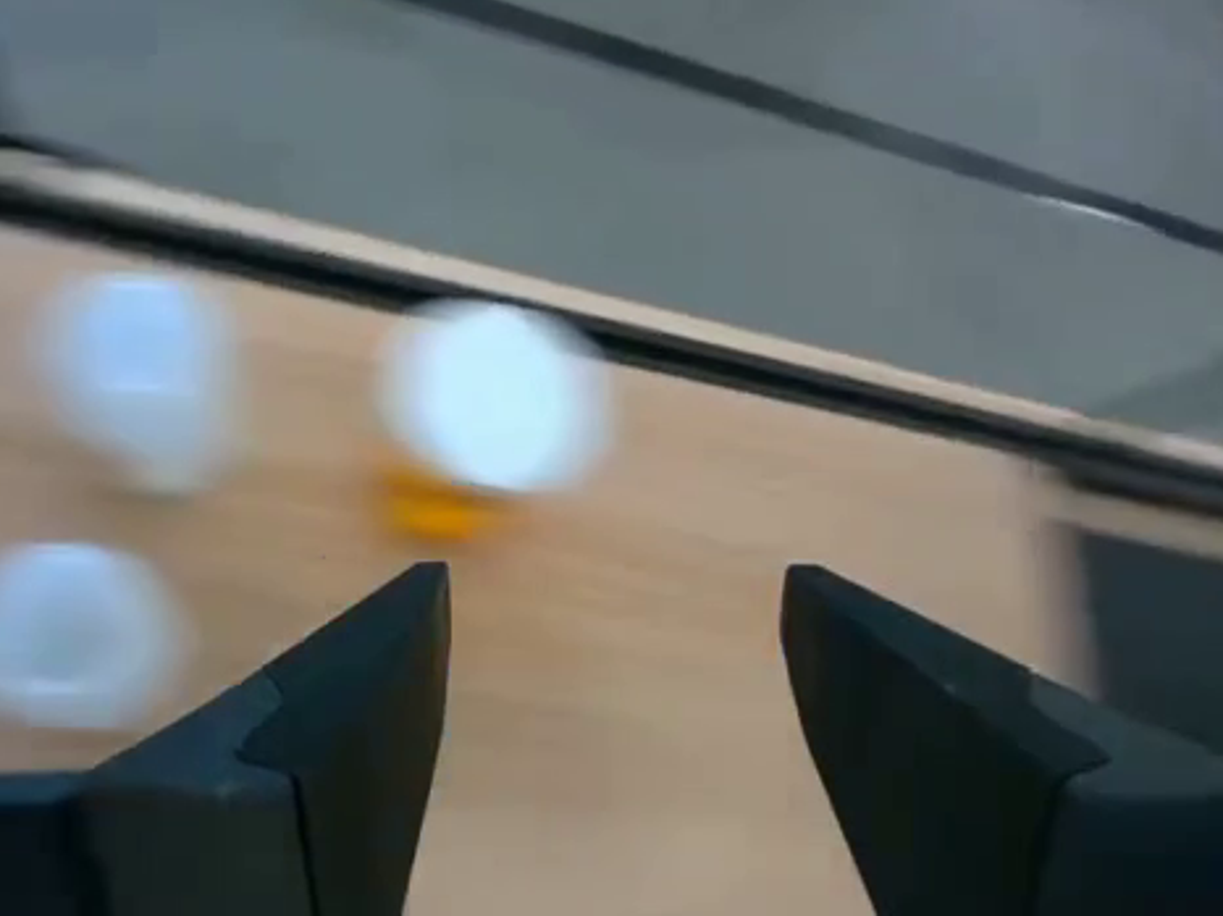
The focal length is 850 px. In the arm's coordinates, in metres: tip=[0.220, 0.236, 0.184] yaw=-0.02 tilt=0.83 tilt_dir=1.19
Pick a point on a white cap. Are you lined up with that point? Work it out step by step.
White cap: pixel (497, 408)
Going straight down, the gripper lands at: (397, 715)
Error right in the image ≈ 0.002 m
Error up in the image ≈ 0.057 m
Image right, in the arm's axes = (cos(yaw), sin(yaw)) = (cos(-0.02), sin(-0.02)) = (1.000, -0.020)
Image up, in the arm's axes = (-sin(yaw), cos(yaw)) = (0.020, 1.000)
Move = error right * image right + error up * image up = 0.002 * (1.000, -0.020) + 0.057 * (0.020, 1.000) = (0.003, 0.057) m
Goal = tip + move = (0.220, 0.236) + (0.003, 0.057) = (0.223, 0.293) m
Distance to move = sqrt(0.003^2 + 0.057^2) = 0.057 m
Lined up (within 0.02 m)? 0.057 >= 0.02, so no
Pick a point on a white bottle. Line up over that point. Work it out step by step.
White bottle: pixel (143, 342)
Going straight down, the gripper lands at: (397, 715)
Error right in the image ≈ -0.071 m
Error up in the image ≈ 0.063 m
Image right, in the arm's axes = (cos(yaw), sin(yaw)) = (cos(-0.02), sin(-0.02)) = (1.000, -0.020)
Image up, in the arm's axes = (-sin(yaw), cos(yaw)) = (0.020, 1.000)
Move = error right * image right + error up * image up = -0.071 * (1.000, -0.020) + 0.063 * (0.020, 1.000) = (-0.070, 0.064) m
Goal = tip + move = (0.220, 0.236) + (-0.070, 0.064) = (0.150, 0.300) m
Distance to move = sqrt((-0.070)^2 + 0.064^2) = 0.095 m
Lined up before the move (within 0.02 m)? 0.095 >= 0.02, so no
